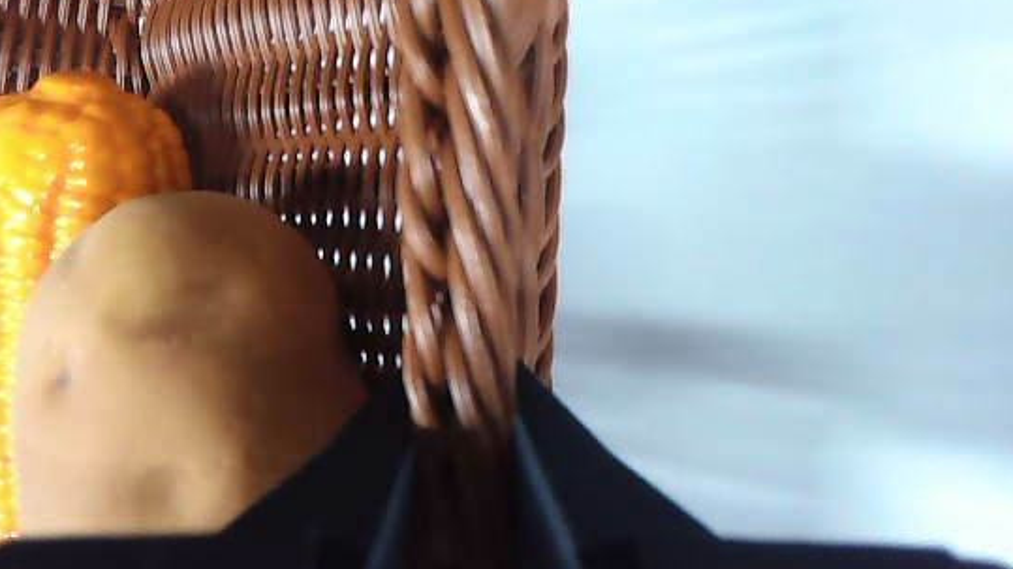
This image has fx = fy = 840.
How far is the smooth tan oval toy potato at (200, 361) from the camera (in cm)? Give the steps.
Real size ≈ 5.9 cm
Edges: (19, 366), (348, 358)
Apparent size = √((348 − 19)² + (366 − 358)²) = 329 px
Depth = focal length × real size / apparent size = 840 × 5.9 / 329 = 15.1 cm
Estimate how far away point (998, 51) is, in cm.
21.0
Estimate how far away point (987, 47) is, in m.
0.211
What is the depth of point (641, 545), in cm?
6.9
